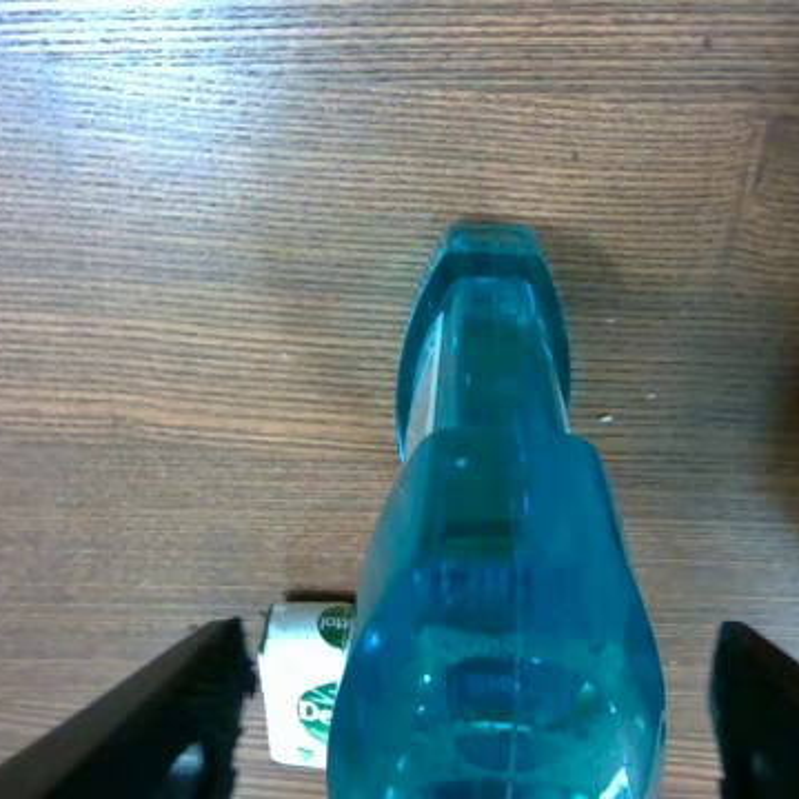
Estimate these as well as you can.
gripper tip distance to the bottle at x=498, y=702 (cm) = 3.1
